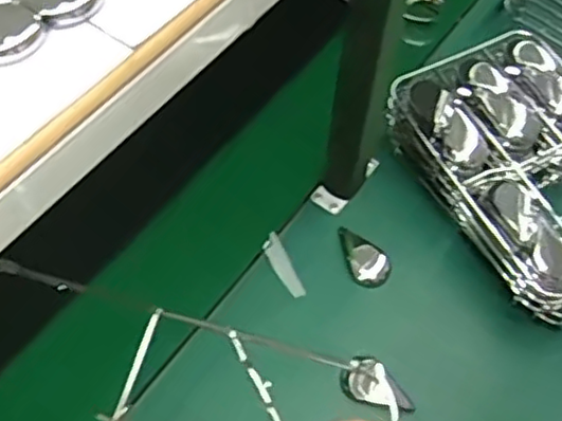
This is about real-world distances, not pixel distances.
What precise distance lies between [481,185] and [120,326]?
451 millimetres

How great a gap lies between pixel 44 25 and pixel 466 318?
0.595 metres

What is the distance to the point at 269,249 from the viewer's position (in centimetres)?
85.2

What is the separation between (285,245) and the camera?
858 millimetres

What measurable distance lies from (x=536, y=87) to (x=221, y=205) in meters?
0.432

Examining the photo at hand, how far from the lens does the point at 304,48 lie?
689 millimetres

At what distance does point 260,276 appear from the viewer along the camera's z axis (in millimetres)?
834

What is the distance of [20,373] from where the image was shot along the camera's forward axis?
0.801 meters

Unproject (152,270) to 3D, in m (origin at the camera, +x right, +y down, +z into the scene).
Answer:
(-0.149, 0.068, 0.829)

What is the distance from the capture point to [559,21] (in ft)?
3.317

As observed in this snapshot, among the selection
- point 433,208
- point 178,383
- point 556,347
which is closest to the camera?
point 178,383

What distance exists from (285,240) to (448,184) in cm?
21.0

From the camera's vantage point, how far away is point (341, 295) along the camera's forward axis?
82.4 cm

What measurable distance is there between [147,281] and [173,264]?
35 mm

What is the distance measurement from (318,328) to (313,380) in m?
0.069

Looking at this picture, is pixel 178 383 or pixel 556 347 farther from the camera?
pixel 556 347

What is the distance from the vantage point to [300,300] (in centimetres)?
82.4

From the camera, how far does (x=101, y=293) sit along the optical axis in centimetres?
81.8

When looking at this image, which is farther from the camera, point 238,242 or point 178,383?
point 238,242

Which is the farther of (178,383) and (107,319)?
(107,319)

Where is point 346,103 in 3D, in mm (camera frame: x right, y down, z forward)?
(72, -117, 746)

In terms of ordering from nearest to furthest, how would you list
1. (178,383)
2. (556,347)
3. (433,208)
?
(178,383), (556,347), (433,208)

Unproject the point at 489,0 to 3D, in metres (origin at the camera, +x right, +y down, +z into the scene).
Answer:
(0.342, -0.345, 1.104)
